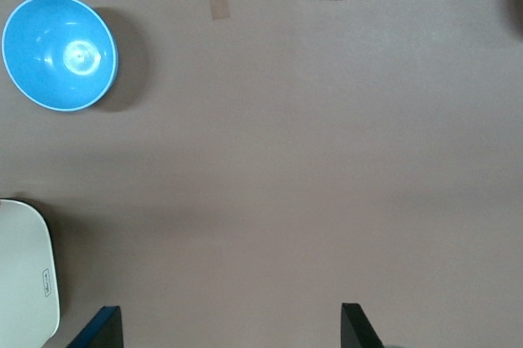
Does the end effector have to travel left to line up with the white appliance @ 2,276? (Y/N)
Y.
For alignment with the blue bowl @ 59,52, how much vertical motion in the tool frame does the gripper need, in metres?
0.188 m up.
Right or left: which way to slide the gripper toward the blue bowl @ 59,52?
Left.
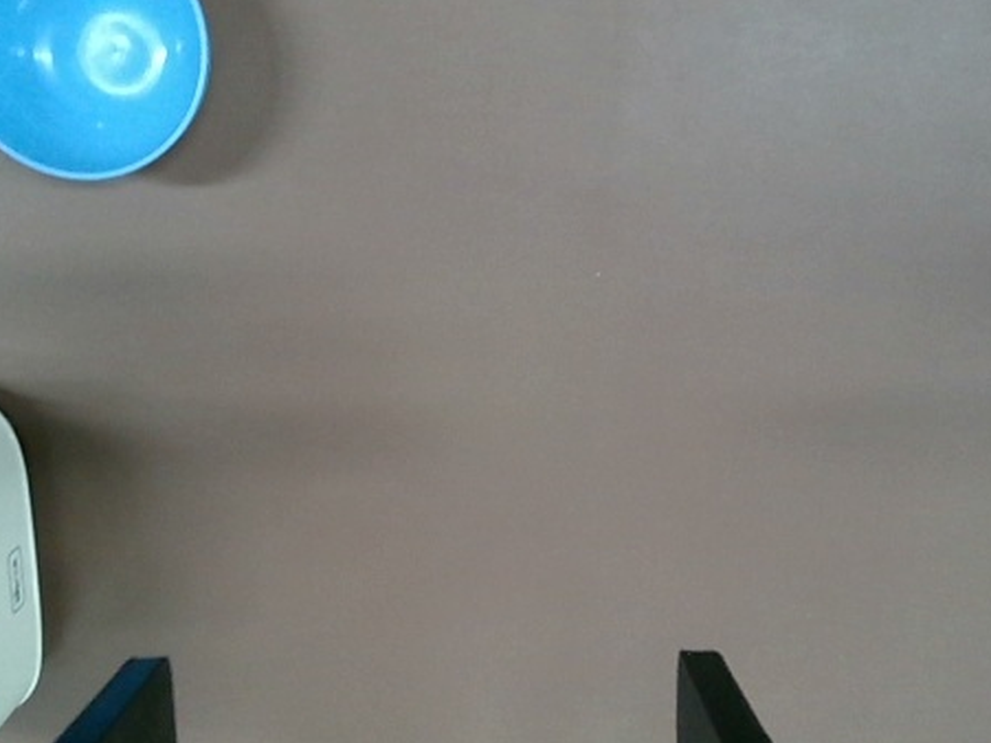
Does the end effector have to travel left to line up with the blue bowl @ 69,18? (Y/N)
Y.
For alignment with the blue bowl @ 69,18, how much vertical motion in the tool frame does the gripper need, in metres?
0.214 m up.
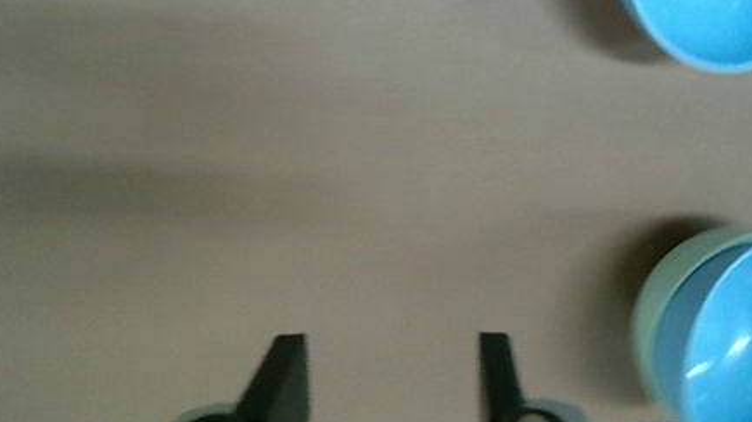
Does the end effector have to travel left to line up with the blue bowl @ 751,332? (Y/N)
N.
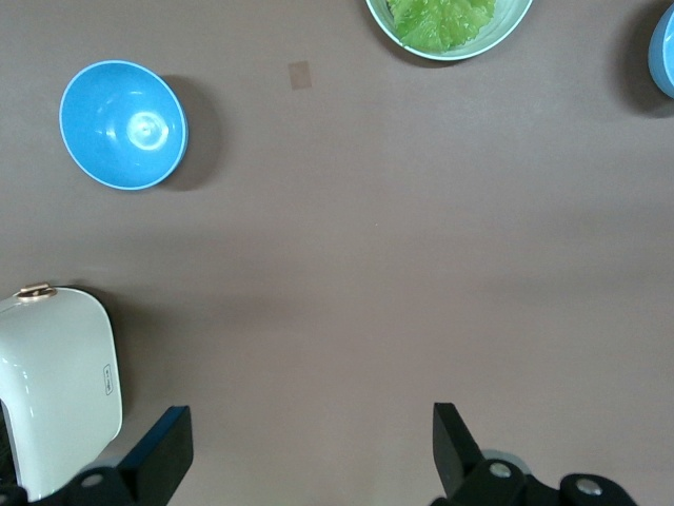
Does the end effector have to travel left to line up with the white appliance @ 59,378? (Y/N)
Y.
